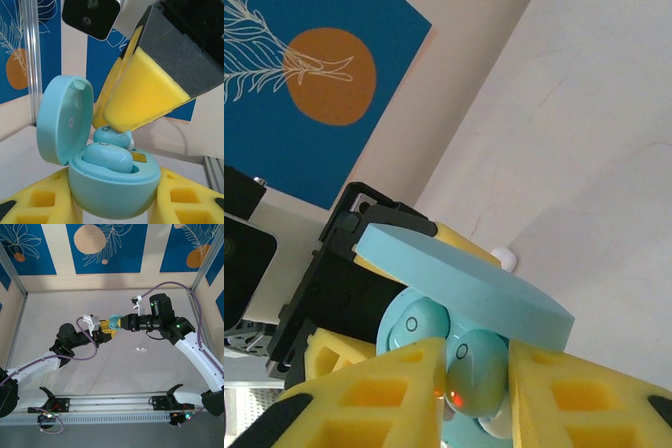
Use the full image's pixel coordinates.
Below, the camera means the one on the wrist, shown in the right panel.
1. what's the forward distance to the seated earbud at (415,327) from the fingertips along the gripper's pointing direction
1.2 cm.
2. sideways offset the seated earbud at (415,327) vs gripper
Left 1.8 cm.
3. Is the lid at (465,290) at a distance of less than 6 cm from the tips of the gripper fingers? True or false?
True.
